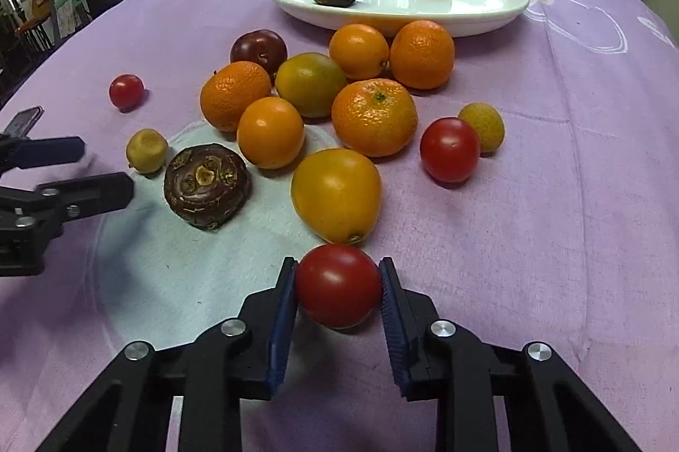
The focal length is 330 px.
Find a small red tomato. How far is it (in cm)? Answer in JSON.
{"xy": [338, 283], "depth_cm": 10.1}
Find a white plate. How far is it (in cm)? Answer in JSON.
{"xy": [483, 0], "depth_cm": 26.6}
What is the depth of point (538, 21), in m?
0.243
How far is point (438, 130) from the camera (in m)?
0.145
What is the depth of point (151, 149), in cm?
16.3
